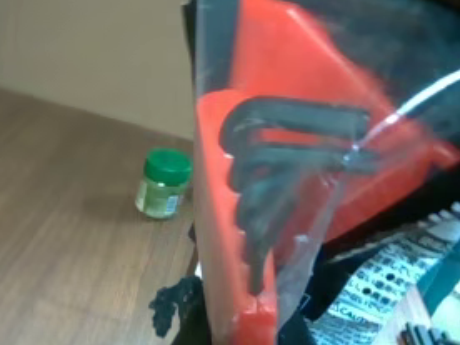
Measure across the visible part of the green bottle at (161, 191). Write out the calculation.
Physical span ≈ 9.6 cm
Opposite edges: (155, 216), (172, 150)
Span in the image = √((172 - 155)² + (216 - 150)²) = 68 px
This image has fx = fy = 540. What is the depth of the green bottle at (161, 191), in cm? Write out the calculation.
Distance from the camera = focal length · physical span / span in the image = 540 · 9.6 / 68 = 76.2 cm
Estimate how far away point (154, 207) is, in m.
0.76
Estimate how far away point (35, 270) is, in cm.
60.5
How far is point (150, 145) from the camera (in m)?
0.95
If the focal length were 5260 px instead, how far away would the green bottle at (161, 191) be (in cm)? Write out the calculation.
Distance from the camera = focal length · physical span / span in the image = 5260 · 9.6 / 68 = 742.6 cm
